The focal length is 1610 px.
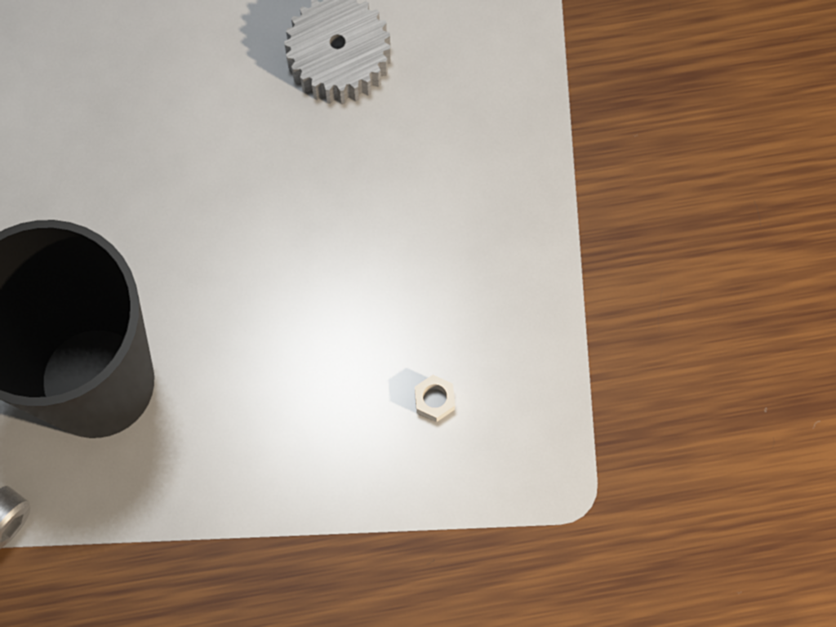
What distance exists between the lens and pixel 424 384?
670mm

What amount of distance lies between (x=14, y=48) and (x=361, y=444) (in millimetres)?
239

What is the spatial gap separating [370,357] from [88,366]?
0.12m

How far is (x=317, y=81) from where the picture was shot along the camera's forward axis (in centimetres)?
70.1

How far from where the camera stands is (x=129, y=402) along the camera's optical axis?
634 millimetres

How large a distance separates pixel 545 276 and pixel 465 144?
69 mm

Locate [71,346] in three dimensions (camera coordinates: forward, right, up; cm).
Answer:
(67.8, -14.6, -1.4)

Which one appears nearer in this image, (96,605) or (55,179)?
(96,605)

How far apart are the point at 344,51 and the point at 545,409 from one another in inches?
7.07

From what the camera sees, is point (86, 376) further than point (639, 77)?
No

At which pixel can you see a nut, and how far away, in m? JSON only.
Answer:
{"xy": [438, 385], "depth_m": 0.672}

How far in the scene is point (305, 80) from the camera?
703 millimetres

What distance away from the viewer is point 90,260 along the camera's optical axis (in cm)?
60.7

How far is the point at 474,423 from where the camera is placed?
2.212 feet

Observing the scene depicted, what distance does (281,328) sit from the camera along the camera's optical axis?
2.248 ft

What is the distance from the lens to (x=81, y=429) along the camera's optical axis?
63.8cm

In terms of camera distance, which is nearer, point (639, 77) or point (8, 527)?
point (8, 527)

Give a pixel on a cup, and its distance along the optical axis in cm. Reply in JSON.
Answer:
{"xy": [71, 330], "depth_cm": 67.4}

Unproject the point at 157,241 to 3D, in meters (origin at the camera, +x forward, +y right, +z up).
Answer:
(0.696, -0.112, 0.031)
